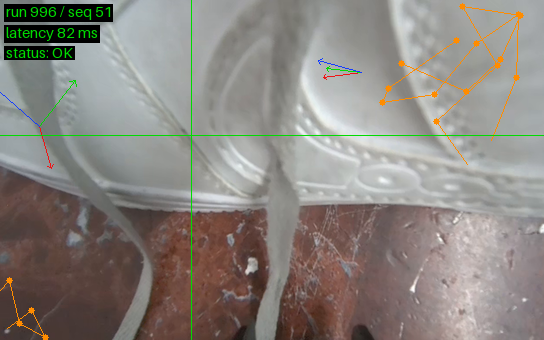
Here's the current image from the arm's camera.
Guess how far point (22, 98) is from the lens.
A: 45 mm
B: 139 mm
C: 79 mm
C: 79 mm

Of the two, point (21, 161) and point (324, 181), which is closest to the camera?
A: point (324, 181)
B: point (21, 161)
A: point (324, 181)

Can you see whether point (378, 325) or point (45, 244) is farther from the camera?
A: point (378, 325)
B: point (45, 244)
B: point (45, 244)

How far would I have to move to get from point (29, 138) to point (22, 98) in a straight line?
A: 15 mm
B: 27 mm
A: 15 mm

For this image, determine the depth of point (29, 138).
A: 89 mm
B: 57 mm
A: 89 mm

